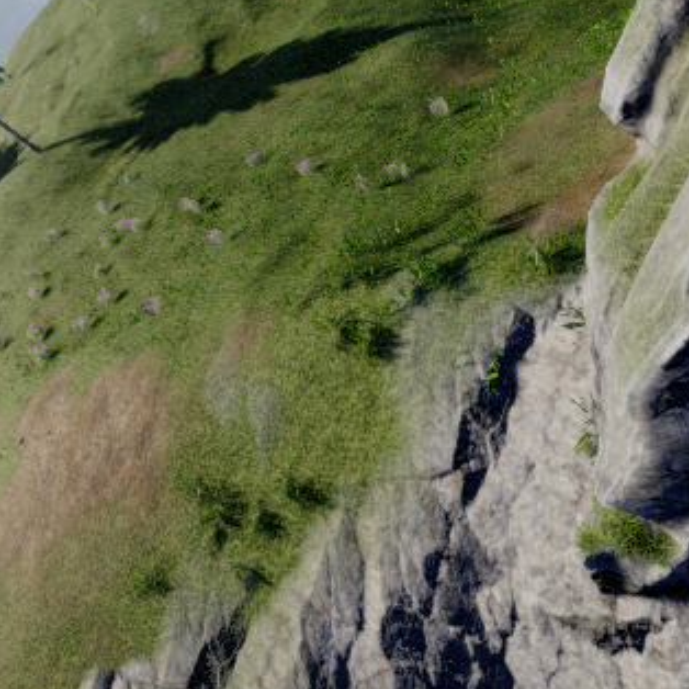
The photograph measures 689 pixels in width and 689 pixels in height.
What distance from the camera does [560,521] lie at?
36.5 ft

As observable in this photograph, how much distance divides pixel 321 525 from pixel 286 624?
193cm

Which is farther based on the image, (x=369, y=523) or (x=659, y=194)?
(x=369, y=523)

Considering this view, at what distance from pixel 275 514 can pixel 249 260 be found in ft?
23.2

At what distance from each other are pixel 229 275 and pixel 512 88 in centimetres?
930

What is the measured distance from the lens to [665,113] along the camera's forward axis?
660 cm

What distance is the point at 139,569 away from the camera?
16.3 metres

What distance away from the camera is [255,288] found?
17270 mm

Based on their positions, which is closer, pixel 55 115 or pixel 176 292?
pixel 176 292

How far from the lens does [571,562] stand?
10.9 metres

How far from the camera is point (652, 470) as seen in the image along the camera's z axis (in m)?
7.71

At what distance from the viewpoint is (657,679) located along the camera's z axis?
34.8ft

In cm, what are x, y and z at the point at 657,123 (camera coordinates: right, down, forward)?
(283, -208, 672)

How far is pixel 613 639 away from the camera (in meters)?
10.8

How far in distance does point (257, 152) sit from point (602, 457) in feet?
61.3

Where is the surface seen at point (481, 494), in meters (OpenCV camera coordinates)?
(2.02, 2.22, 12.08)

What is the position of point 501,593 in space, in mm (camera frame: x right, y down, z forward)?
(2220, 3595, 11931)

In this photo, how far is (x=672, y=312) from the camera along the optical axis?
622 centimetres

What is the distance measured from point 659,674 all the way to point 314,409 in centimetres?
662

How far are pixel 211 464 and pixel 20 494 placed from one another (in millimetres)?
7337

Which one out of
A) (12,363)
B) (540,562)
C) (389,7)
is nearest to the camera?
(540,562)

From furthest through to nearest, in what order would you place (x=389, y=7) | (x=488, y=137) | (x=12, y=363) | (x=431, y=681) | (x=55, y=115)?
(x=55, y=115), (x=389, y=7), (x=12, y=363), (x=488, y=137), (x=431, y=681)

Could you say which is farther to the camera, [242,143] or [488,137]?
[242,143]
